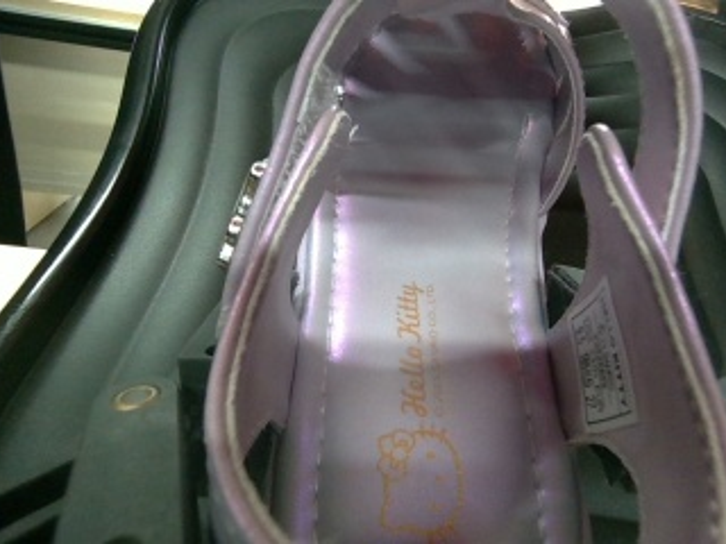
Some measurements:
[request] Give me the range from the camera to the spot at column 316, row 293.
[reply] 9.2 cm
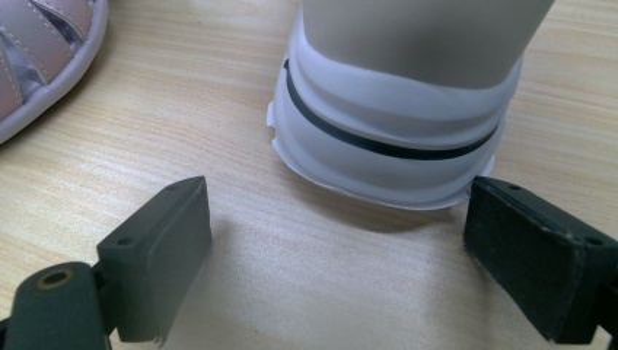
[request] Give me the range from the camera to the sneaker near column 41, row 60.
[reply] 11.8 cm
